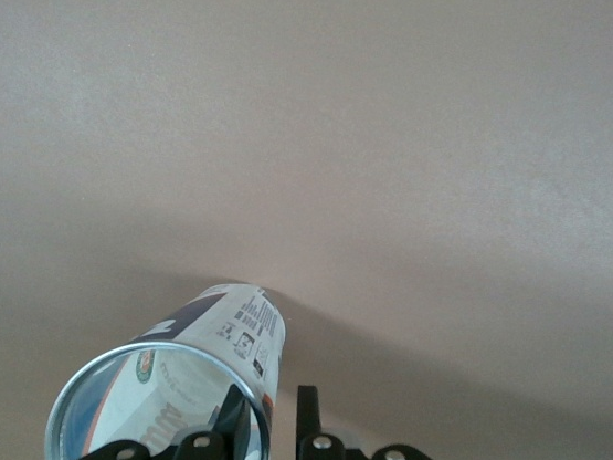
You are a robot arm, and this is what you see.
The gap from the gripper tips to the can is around 3.3 in.
